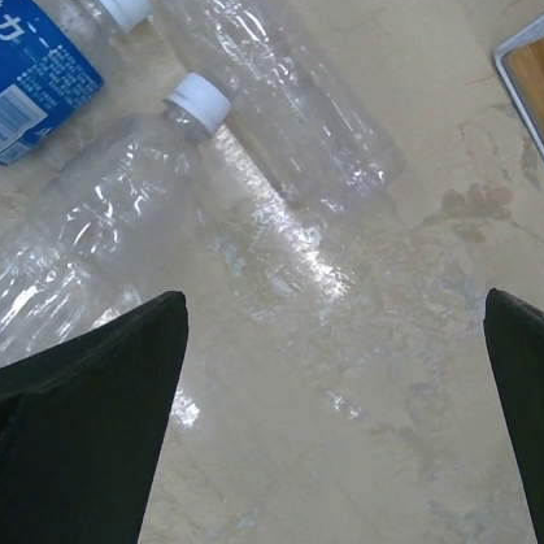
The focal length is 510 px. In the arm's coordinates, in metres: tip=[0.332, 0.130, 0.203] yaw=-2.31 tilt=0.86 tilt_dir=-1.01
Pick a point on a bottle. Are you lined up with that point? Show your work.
Bottle: at (299, 121)
Where the gripper would land if it went straight down: (251, 250)
Offset right in the picture ≈ 0.021 m
Offset up in the picture ≈ 0.076 m
Picture right, in the arm's axes = (cos(yaw), sin(yaw)) = (cos(-2.31), sin(-2.31)) = (-0.674, -0.739)
Picture up, in the arm's axes = (-sin(yaw), cos(yaw)) = (0.739, -0.674)
Move = offset right × picture right + offset up × picture up = 0.021 × (-0.674, -0.739) + 0.076 × (0.739, -0.674) = (0.042, -0.067) m
New position = tip + move = (0.332, 0.130) + (0.042, -0.067) = (0.374, 0.063) m
Distance to move = √(0.042² + (-0.067)²) = 0.079 m
Lined up (within 0.02 m)? 0.079 ≥ 0.02, so no
